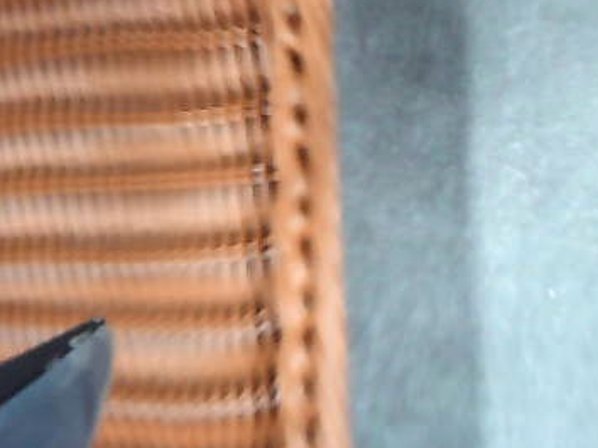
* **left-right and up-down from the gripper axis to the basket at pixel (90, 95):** 9.5 centimeters to the left / 1.4 centimeters up
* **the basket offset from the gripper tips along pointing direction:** 12.2 centimeters
